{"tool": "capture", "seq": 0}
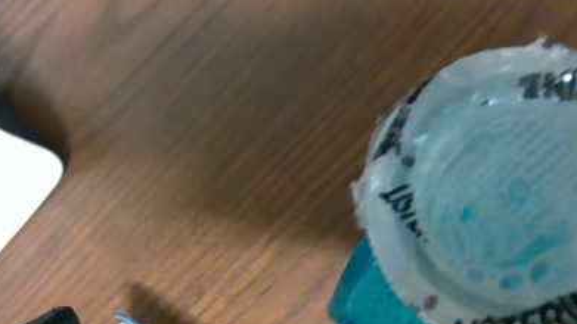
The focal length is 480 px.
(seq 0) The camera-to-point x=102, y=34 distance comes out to 293 millimeters.
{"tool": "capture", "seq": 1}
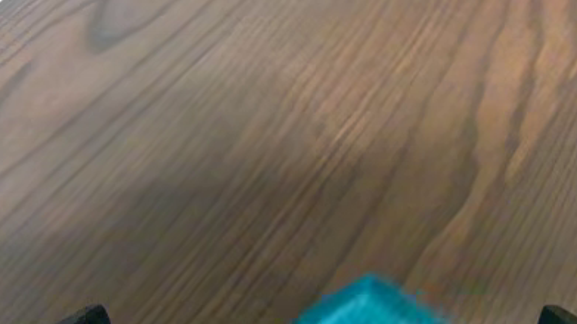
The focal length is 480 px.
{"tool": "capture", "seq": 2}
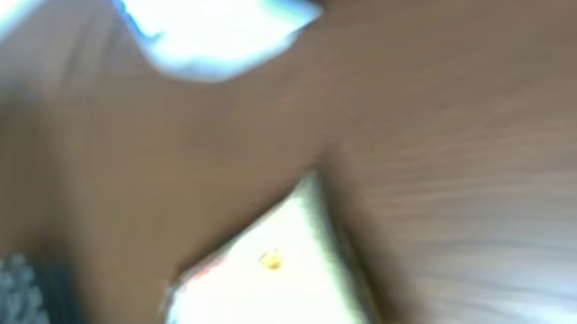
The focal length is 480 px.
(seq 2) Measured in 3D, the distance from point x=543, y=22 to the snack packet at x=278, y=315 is 226 millimeters.
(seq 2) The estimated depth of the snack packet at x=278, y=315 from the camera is 308 millimeters.
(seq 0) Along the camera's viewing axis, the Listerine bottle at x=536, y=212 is 62 millimeters out.
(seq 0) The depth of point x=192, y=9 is 277 millimeters.
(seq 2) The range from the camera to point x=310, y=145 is 316 millimeters.
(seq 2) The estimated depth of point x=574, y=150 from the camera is 214 millimeters.
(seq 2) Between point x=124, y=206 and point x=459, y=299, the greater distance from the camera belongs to point x=124, y=206.
